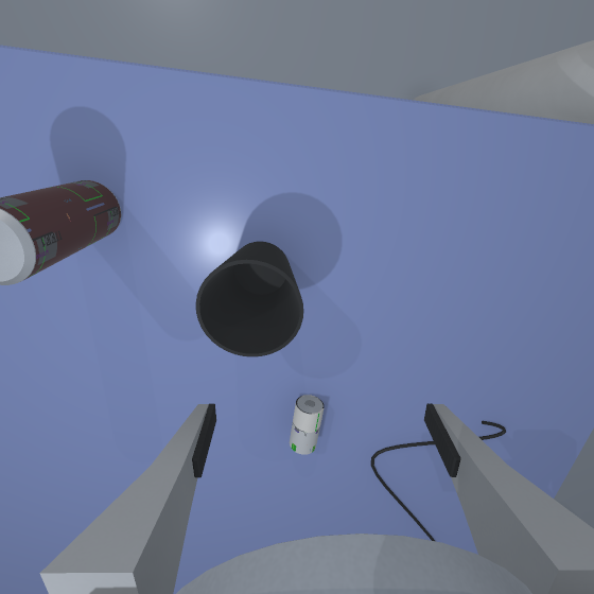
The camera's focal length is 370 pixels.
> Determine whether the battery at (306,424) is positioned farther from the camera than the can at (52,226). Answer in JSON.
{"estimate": true}
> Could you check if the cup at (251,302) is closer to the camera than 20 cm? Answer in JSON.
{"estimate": false}
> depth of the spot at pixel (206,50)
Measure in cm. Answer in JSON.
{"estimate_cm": 93.0}
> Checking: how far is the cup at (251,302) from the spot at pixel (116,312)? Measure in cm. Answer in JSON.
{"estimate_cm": 15.2}
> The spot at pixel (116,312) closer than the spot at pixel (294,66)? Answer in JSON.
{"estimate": true}
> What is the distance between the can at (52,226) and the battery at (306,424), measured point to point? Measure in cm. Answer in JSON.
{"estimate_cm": 30.8}
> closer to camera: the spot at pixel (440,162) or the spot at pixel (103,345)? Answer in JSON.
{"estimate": "spot at pixel (440,162)"}
